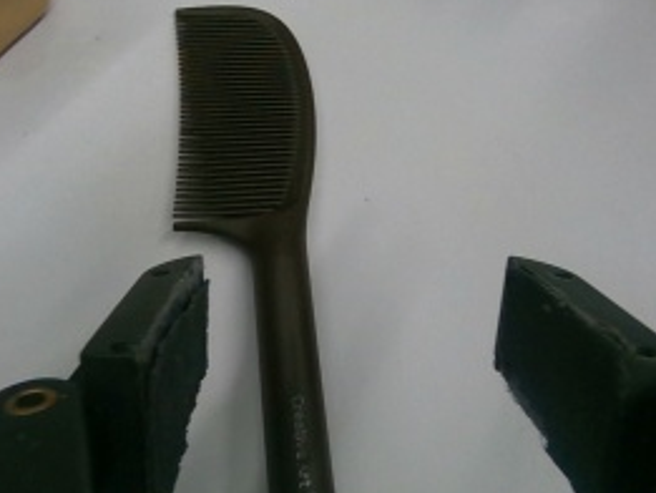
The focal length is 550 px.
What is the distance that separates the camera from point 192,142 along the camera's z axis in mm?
198

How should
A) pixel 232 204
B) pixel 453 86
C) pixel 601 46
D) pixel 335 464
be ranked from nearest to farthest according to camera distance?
pixel 335 464
pixel 232 204
pixel 453 86
pixel 601 46

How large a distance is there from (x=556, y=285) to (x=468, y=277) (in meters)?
0.112

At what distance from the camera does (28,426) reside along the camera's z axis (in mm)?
60

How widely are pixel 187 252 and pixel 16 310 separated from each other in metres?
0.056

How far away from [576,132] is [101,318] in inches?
8.07

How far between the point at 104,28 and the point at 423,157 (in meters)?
0.139

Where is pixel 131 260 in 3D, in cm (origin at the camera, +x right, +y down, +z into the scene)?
(-6.6, 0.5, 18.0)

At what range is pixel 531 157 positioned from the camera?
229mm

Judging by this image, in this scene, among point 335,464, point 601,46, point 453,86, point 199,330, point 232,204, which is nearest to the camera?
point 199,330

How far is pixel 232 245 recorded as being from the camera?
189 millimetres

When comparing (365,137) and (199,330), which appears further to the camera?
(365,137)

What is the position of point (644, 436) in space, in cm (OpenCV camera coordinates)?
(4.1, 2.4, 7.1)

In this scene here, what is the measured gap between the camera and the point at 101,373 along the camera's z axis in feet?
0.220

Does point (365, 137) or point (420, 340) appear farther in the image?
point (365, 137)

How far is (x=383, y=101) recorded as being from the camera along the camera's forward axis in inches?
8.93

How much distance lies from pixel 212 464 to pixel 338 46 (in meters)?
0.173

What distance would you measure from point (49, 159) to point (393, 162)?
12.8cm

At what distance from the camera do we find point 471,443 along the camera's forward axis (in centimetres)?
17.6

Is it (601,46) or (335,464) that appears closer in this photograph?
(335,464)

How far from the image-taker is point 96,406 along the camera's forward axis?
67mm

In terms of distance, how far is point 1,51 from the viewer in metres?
0.201

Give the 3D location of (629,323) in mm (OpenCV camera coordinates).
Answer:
(43, 11, 78)
